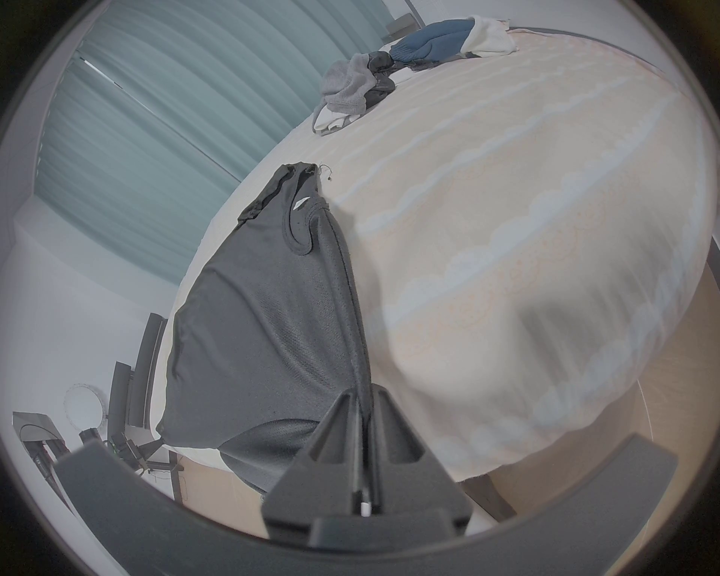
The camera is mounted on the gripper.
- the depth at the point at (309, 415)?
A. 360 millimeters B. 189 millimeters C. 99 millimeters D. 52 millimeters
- C
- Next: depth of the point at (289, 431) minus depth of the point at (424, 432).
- 23 millimeters
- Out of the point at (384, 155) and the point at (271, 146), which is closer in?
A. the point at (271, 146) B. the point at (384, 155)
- B
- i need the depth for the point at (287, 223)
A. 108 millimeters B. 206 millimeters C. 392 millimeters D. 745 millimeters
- B
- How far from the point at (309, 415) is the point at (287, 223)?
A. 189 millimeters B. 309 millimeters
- A
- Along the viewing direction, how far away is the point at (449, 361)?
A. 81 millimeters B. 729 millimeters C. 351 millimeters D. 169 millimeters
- A
